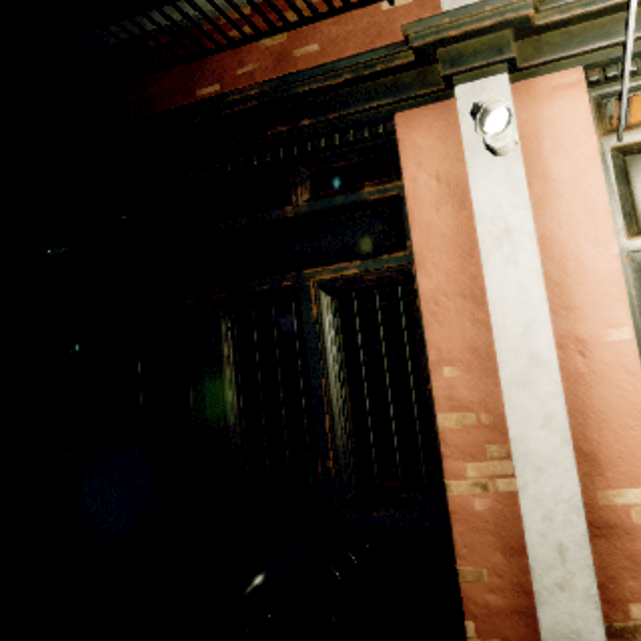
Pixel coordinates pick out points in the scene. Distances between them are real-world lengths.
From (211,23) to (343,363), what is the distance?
7.41 feet

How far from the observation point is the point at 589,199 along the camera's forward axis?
3315 mm

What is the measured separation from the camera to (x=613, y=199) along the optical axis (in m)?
3.39

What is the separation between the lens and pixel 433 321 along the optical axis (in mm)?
3581

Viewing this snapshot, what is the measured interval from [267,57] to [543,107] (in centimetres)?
179

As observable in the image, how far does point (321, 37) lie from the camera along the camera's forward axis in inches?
155

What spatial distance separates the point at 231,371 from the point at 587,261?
7.50 ft

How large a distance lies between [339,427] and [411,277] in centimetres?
101

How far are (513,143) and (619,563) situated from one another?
216 centimetres

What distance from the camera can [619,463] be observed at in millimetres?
3205

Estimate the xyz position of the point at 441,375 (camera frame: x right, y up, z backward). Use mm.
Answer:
(678, -288, -3550)

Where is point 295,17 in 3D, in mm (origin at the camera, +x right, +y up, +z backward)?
(-152, 1973, -4013)

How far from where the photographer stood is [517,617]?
11.0 feet

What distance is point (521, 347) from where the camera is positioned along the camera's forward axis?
10.7 feet

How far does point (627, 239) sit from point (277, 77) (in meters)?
2.21

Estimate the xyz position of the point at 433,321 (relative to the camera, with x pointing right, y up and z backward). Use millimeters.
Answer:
(643, 10, -3581)

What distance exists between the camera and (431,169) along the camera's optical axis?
3633mm

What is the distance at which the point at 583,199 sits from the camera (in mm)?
3326
